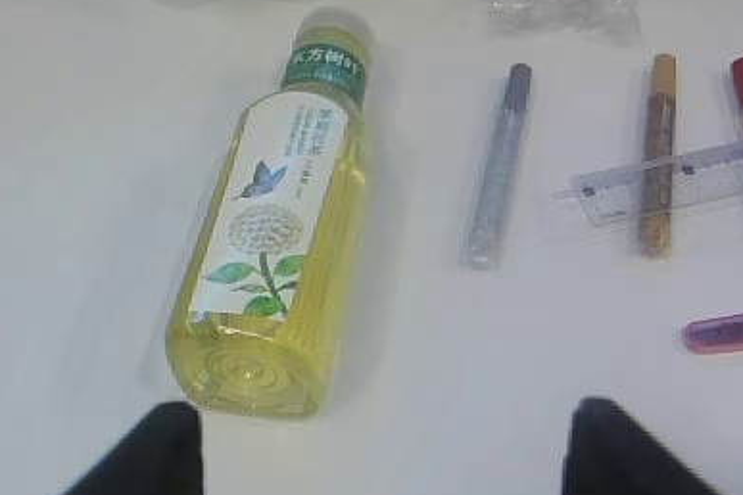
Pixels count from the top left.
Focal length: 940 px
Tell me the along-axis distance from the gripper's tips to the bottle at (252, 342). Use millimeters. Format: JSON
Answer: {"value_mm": 206}
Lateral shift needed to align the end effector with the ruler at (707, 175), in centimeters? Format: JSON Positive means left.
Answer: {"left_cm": -16.1}
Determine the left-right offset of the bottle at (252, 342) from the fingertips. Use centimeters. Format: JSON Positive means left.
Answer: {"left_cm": 4.5}
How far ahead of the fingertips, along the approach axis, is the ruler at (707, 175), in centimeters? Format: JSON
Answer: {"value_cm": 33.4}
